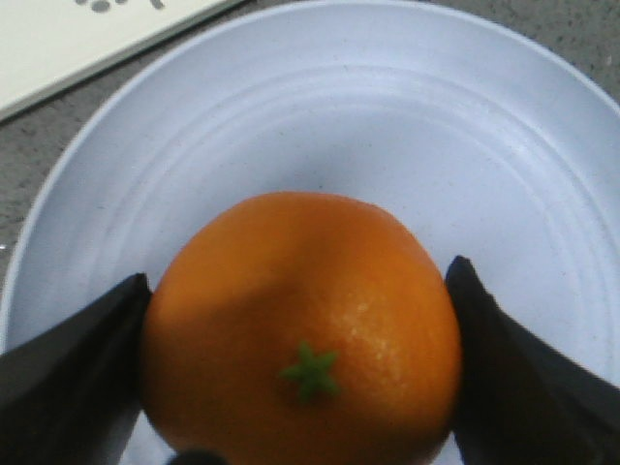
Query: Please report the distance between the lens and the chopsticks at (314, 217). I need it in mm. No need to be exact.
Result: I can't tell, because I don't see any chopsticks.
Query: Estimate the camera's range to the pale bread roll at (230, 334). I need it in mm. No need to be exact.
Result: I can't tell, because I don't see any pale bread roll.
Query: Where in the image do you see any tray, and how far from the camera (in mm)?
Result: (88, 40), 195 mm
